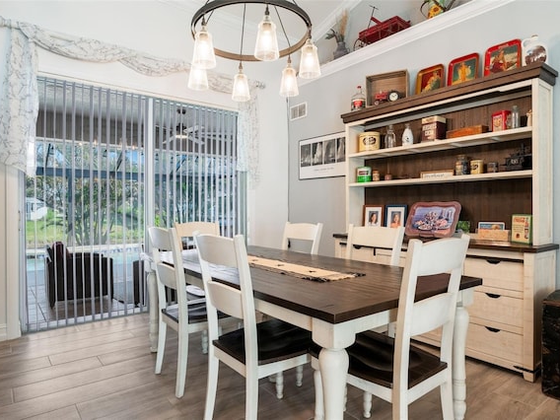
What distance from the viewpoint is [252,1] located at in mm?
1819

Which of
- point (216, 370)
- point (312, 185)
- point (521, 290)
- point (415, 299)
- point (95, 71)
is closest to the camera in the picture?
point (415, 299)

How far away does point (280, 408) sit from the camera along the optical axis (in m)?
2.01

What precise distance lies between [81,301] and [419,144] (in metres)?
3.41

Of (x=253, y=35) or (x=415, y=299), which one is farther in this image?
(x=253, y=35)

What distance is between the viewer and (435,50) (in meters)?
3.26

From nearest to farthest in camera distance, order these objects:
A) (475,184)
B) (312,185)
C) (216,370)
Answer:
(216,370)
(475,184)
(312,185)

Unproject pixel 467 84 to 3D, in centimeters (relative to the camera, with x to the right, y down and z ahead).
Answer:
(138, -92, 272)

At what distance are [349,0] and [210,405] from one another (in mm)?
4198

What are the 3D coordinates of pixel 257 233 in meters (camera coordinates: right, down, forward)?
(-0.28, 0.29, 4.74)

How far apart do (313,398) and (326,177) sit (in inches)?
107

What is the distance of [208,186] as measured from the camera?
427 cm

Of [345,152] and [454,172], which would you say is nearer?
[454,172]

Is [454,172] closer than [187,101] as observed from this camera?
Yes

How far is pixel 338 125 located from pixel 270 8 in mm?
1571

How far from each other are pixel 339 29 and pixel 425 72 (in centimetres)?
147

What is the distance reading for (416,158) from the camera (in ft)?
11.2

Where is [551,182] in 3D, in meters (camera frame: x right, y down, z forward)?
(1.86, -0.19, 2.52)

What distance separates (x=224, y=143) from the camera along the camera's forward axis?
440cm

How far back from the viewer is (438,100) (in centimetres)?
292

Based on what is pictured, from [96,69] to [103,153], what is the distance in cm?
78

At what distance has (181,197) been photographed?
408 centimetres

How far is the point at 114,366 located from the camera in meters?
2.58
